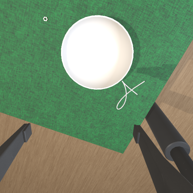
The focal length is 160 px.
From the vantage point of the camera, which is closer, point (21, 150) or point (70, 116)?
point (70, 116)

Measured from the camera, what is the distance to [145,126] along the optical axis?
1404mm

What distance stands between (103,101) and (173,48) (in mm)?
252

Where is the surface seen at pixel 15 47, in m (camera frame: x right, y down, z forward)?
(-0.228, -0.137, 0.450)

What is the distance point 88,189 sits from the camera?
172.7 centimetres

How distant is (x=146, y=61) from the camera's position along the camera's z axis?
0.46 meters

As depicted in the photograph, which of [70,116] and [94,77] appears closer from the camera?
[94,77]

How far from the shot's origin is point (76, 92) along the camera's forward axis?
0.50 meters

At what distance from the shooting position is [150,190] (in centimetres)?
171.7

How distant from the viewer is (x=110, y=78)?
0.45m

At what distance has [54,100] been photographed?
1.680 ft

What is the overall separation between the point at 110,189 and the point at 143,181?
36.4 centimetres

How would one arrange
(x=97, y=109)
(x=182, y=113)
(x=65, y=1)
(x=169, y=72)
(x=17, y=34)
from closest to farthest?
(x=65, y=1), (x=17, y=34), (x=169, y=72), (x=97, y=109), (x=182, y=113)

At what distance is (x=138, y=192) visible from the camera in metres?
1.73

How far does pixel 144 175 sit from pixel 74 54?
1600 millimetres

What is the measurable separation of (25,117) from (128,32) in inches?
16.54

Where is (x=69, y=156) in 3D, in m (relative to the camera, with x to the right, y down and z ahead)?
(-0.265, 0.582, 1.549)

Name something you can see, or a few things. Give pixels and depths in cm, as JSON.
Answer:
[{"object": "bowl", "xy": [97, 52], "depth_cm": 44.9}, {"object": "nut", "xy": [44, 19], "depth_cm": 41.8}]
